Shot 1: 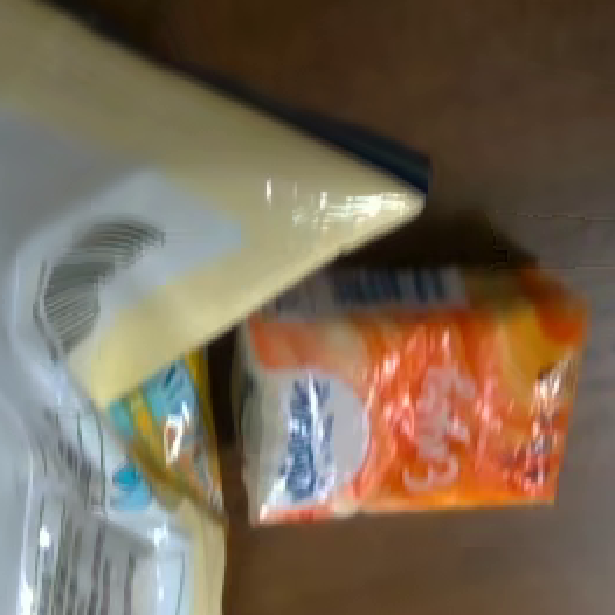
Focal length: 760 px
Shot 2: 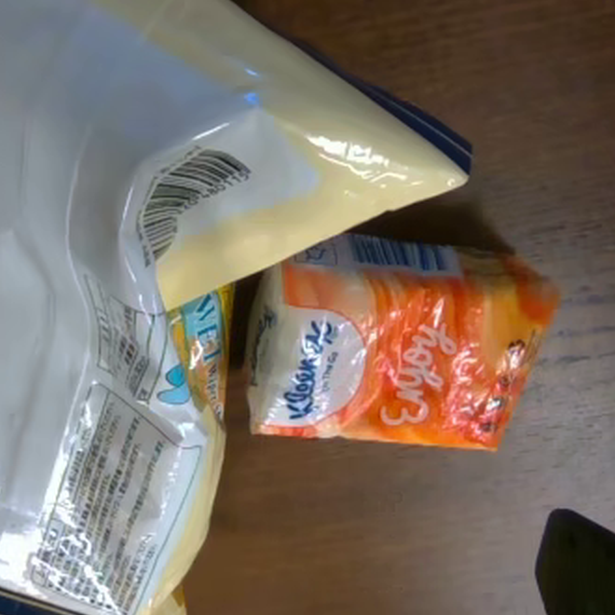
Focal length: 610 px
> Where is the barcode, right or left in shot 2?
Left.
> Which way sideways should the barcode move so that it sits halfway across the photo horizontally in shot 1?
Right.
